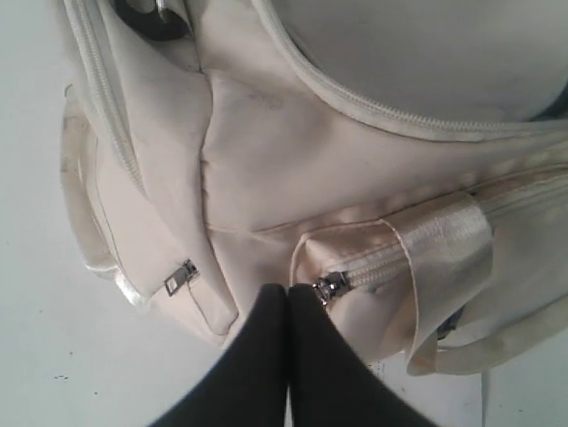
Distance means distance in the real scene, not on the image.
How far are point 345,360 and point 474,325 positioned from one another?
0.909 feet

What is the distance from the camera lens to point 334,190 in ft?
0.612

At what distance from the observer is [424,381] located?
330 millimetres

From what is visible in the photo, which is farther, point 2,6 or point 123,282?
point 2,6

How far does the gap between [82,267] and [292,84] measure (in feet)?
0.861

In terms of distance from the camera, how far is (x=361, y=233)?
198mm

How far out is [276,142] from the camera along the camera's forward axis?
0.600 ft

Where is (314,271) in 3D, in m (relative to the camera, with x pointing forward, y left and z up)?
(0.201, -0.013, -0.025)

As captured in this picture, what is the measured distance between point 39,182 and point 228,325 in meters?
0.243

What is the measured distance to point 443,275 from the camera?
0.657 feet

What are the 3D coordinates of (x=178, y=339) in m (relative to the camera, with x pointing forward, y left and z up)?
(0.348, 0.076, -0.091)

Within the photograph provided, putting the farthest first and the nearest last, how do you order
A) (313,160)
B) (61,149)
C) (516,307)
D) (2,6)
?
(2,6) > (61,149) > (516,307) > (313,160)

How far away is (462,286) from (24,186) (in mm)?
357

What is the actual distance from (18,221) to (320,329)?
371mm

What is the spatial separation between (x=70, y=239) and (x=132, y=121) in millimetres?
228

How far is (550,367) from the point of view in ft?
1.086

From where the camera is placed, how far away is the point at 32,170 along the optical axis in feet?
1.335

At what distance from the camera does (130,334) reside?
350 millimetres

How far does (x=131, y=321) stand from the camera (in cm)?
35.4

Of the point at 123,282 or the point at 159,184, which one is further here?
the point at 123,282

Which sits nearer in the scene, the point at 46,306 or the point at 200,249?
the point at 200,249

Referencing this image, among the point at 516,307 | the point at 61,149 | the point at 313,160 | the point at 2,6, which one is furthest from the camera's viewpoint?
the point at 2,6

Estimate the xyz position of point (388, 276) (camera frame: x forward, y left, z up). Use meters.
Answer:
(0.196, -0.043, -0.026)
